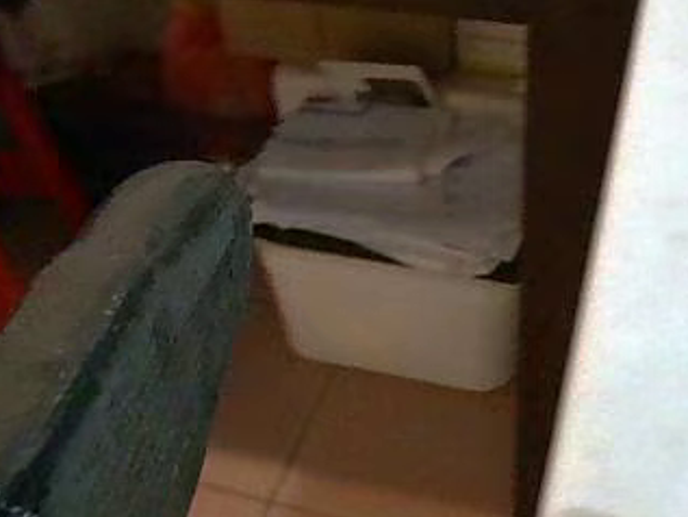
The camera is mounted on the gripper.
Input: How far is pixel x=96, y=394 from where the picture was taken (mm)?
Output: 67 mm.
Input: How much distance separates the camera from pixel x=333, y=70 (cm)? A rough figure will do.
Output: 106 cm.
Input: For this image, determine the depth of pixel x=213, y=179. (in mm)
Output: 94 mm.
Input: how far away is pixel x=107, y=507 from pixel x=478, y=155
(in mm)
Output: 951 mm.
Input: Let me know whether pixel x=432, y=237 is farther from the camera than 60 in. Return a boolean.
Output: False
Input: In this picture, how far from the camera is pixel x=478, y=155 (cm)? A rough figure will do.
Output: 100 cm.
